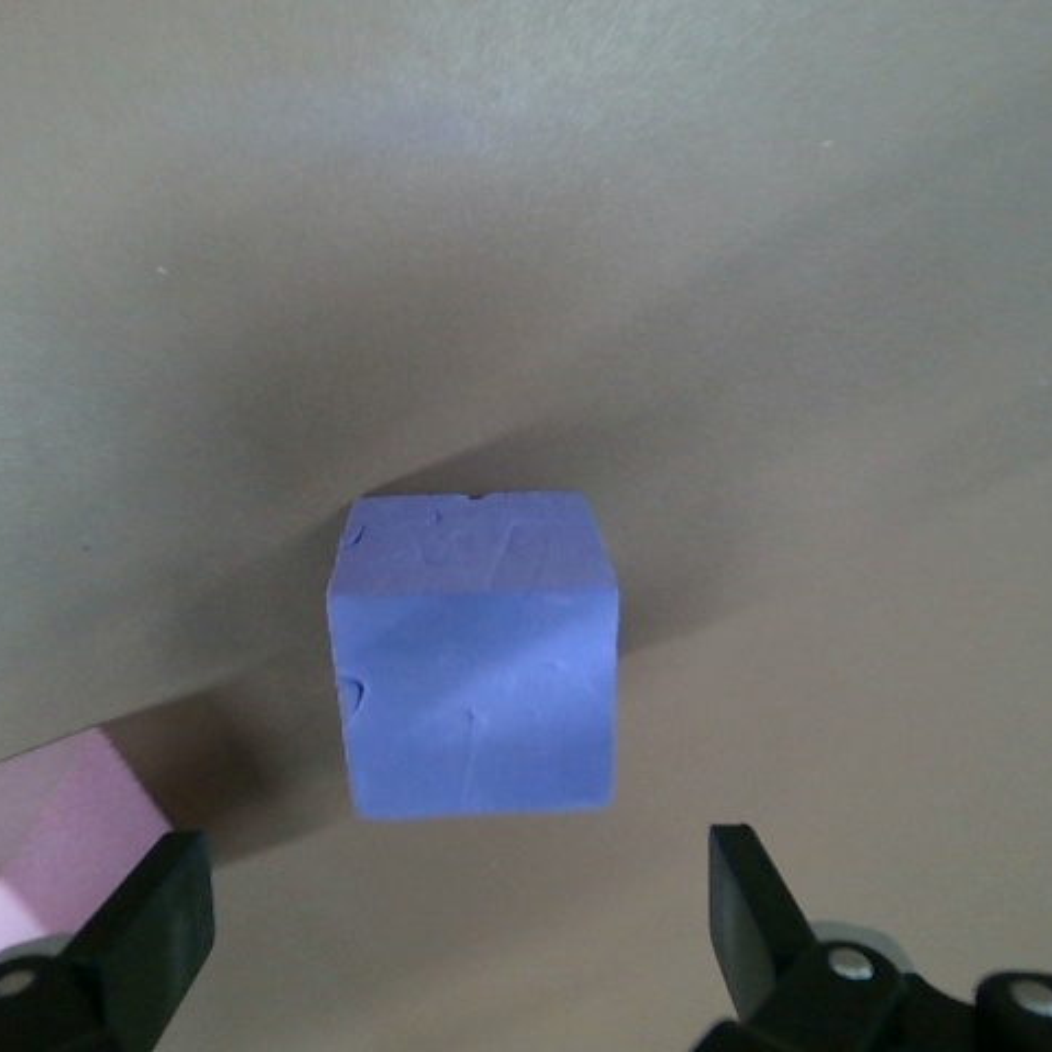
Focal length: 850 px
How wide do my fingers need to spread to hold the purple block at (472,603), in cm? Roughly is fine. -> Roughly 6 cm.
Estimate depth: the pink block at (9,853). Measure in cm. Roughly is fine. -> Roughly 21 cm.
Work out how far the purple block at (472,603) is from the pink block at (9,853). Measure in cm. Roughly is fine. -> Roughly 14 cm.
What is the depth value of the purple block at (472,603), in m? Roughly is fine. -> Roughly 0.18 m.
